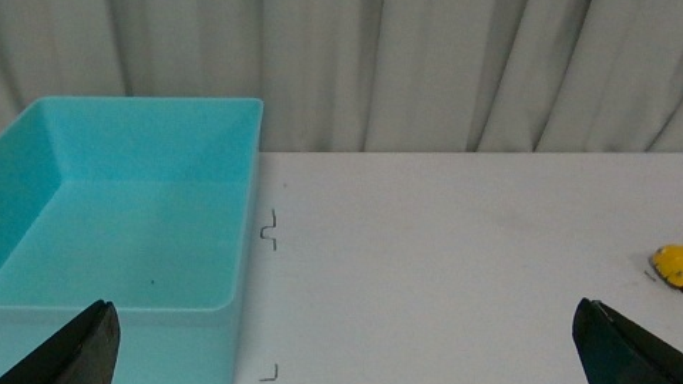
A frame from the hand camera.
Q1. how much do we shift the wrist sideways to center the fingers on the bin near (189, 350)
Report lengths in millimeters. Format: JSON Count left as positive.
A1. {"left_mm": 66}

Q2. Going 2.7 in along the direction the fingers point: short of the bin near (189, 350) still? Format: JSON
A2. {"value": true}

